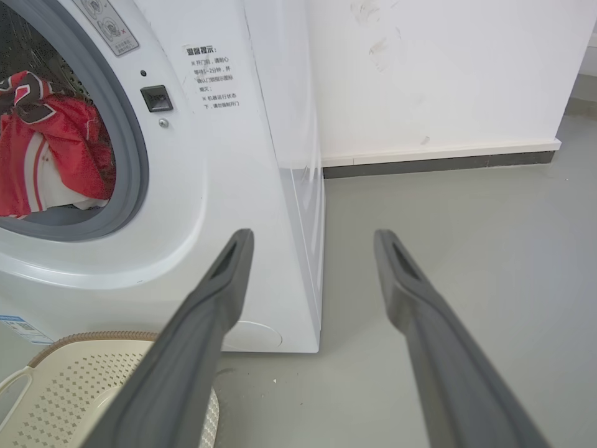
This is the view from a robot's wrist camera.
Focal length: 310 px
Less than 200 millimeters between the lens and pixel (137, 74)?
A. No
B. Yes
A.
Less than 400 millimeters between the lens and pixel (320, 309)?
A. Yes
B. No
B.
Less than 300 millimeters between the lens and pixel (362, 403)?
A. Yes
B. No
B.
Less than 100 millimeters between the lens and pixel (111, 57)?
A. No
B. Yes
A.
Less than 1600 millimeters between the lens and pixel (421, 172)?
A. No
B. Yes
B.
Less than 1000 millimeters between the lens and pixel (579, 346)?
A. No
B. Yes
B.
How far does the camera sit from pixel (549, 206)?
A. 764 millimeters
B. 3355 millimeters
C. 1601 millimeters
A.
